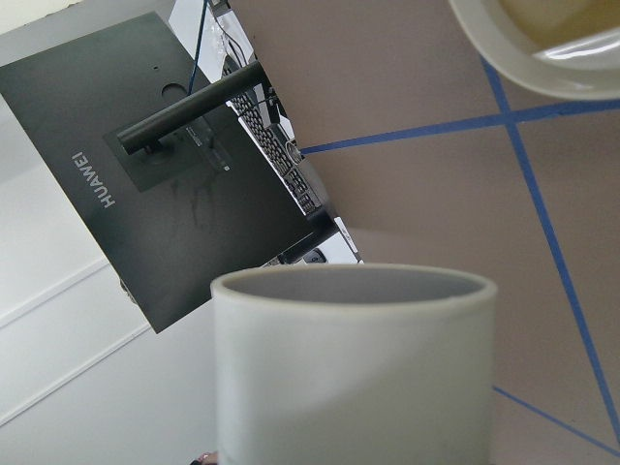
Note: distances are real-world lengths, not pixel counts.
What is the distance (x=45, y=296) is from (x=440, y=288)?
255.7 centimetres

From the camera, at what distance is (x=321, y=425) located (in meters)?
0.107

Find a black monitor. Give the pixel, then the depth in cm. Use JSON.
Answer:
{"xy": [145, 175], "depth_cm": 75.2}

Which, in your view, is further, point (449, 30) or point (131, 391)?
point (131, 391)

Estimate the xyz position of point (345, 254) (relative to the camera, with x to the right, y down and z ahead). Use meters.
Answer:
(0.087, 0.059, 1.139)

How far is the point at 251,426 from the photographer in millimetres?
116

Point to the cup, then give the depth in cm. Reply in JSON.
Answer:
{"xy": [355, 372], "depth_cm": 10.5}

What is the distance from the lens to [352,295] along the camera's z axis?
185 mm

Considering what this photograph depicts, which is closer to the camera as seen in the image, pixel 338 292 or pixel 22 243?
pixel 338 292

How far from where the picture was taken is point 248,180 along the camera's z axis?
0.792 metres

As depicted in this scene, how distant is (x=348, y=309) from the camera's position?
106 mm

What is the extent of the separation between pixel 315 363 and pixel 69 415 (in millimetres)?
2772

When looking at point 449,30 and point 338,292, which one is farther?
point 449,30

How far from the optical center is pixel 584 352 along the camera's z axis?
44.4 centimetres

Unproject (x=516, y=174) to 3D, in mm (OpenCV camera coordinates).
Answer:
(178, -49, 389)

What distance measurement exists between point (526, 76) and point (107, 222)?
689 mm

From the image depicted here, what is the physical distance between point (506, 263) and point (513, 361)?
17.0cm

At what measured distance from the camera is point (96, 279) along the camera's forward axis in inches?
93.78

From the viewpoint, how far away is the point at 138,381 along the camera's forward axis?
2.499 metres
